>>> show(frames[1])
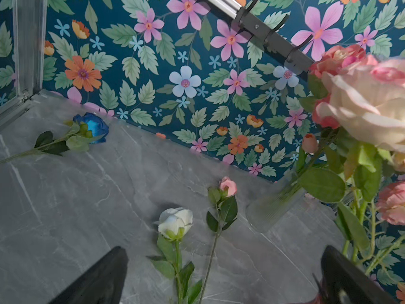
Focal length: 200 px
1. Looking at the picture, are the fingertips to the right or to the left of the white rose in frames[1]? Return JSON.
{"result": "left"}
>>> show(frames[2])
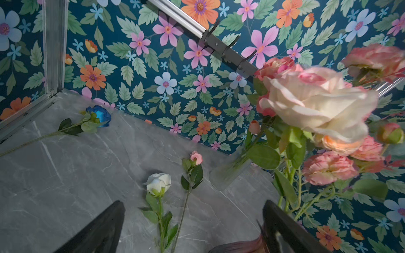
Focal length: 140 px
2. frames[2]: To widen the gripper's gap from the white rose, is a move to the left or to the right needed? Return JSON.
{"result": "left"}
